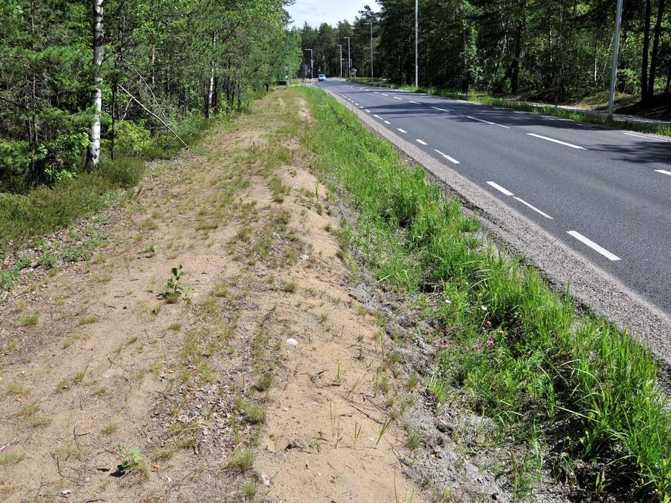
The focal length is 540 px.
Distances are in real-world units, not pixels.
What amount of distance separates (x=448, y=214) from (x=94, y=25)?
24.5 feet

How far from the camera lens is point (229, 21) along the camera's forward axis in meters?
20.3

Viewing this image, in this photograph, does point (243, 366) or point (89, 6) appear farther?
point (89, 6)

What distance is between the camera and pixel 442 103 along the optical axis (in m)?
33.2

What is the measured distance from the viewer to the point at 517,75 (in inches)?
1616

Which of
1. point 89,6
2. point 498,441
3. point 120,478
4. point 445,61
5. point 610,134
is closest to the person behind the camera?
point 120,478

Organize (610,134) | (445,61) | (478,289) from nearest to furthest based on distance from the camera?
(478,289), (610,134), (445,61)

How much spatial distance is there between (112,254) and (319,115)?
16.8 meters

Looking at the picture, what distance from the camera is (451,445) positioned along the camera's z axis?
3569 mm

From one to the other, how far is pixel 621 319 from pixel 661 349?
52 centimetres

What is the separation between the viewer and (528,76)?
41601 millimetres

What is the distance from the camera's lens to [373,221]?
833 centimetres

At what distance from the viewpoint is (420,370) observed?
441 centimetres

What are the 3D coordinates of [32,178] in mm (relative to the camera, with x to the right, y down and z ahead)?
(-5447, -1312, 9536)

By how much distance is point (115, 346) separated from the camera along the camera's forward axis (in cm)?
429

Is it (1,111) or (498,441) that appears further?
(1,111)

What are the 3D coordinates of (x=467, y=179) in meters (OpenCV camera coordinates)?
(2.69, -1.47, 11.02)

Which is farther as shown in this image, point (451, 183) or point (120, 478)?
point (451, 183)

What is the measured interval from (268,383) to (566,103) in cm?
3303

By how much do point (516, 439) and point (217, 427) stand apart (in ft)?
6.64

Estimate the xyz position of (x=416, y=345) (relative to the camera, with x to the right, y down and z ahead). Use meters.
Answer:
(0.73, 0.85, 4.85)

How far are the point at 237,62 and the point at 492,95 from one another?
27.0 meters

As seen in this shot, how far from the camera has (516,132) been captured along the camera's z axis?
17.9 metres
